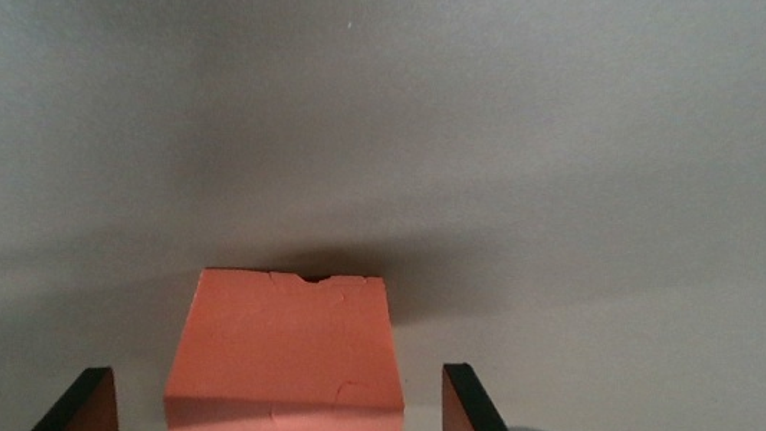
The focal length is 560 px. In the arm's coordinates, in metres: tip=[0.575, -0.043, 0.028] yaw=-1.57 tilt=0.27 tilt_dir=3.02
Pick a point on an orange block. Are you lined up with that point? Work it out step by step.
Orange block: at (285, 397)
Spot straight below the gripper: (280, 377)
Error right in the image: about 0.004 m
Error up in the image: about 0.015 m (measured parallel to the ground, though from here the point appears below the landing spot)
Image right, in the arm's axes = (cos(yaw), sin(yaw)) = (cos(-1.57), sin(-1.57)) = (0.001, -1.000)
Image up, in the arm's axes = (-sin(yaw), cos(yaw)) = (1.000, 0.001)
Move = error right * image right + error up * image up = 0.004 * (0.001, -1.000) + 0.015 * (1.000, 0.001) = (0.015, -0.004) m
Goal = tip + move = (0.575, -0.043) + (0.015, -0.004) = (0.590, -0.047) m
Length of the move = sqrt(0.015^2 + (-0.004)^2) = 0.016 m
Lined up (within 0.02 m)? 0.016 < 0.02, so yes
